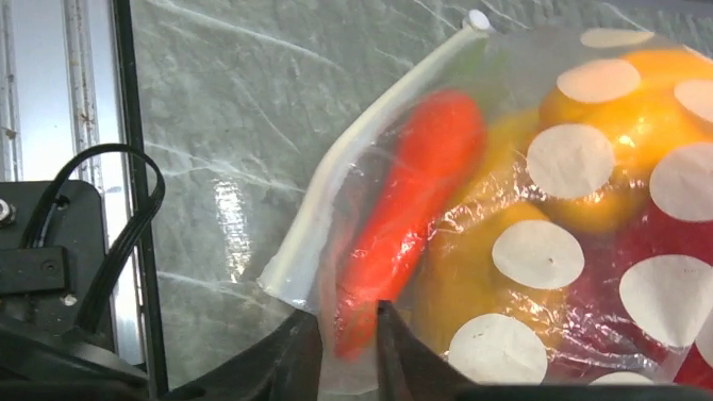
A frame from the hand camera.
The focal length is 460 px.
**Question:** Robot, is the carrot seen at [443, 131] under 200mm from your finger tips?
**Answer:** yes

